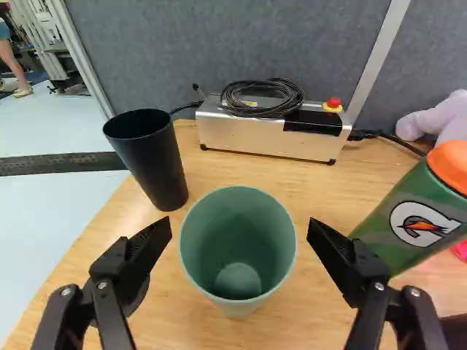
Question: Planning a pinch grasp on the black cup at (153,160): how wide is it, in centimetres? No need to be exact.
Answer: About 8 centimetres, judging by the image.

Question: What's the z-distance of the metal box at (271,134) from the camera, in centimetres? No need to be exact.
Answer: 40 centimetres or so.

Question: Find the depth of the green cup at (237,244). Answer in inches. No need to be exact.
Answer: About 9 inches.

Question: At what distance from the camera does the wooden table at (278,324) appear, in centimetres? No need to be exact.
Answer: 22 centimetres or so.

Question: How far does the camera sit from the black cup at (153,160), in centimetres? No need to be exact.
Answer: It's 24 centimetres away.

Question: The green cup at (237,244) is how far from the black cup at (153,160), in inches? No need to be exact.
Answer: I'd say 6 inches.

